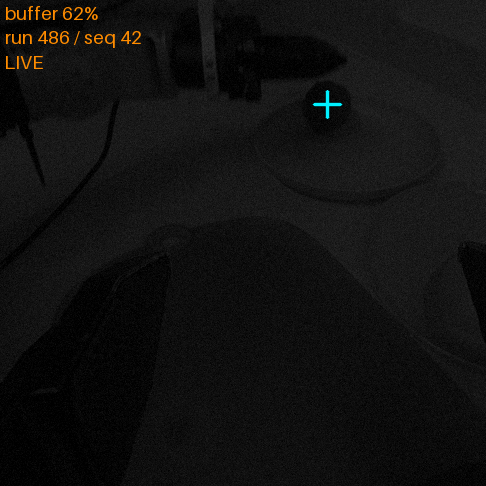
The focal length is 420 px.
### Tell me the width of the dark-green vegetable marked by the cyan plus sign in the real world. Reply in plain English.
About 0.055 metres across.

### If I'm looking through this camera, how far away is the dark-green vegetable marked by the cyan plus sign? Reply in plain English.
I'd estimate 0.446 metres.

